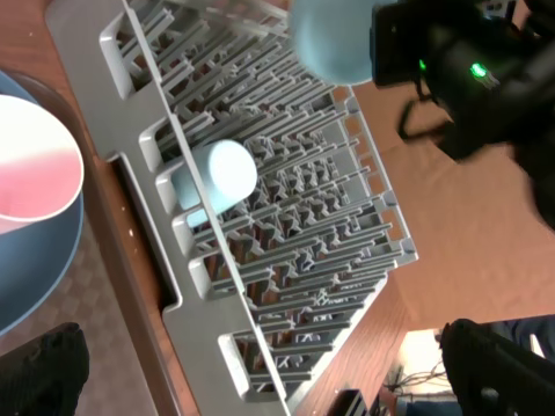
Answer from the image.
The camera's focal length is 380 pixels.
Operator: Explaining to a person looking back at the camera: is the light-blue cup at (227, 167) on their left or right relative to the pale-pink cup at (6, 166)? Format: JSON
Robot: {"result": "left"}
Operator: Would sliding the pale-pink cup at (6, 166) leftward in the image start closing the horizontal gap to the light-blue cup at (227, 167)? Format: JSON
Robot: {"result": "no"}
